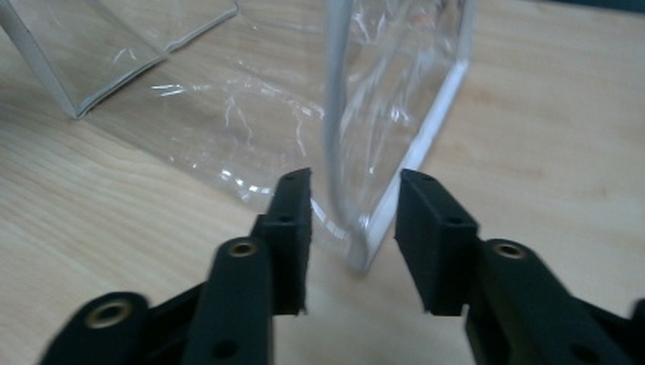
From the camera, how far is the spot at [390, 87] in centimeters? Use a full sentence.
Along the camera's viewing axis, the spot at [390, 87] is 25.8cm out.

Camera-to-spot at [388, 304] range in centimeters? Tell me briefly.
The spot at [388, 304] appears at a camera distance of 15.5cm.

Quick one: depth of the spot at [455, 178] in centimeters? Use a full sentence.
The distance from the camera to the spot at [455, 178] is 20.0cm.

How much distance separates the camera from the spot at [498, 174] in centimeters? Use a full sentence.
The distance from the camera to the spot at [498, 174] comes out to 20.1cm.

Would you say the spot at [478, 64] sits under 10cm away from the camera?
No

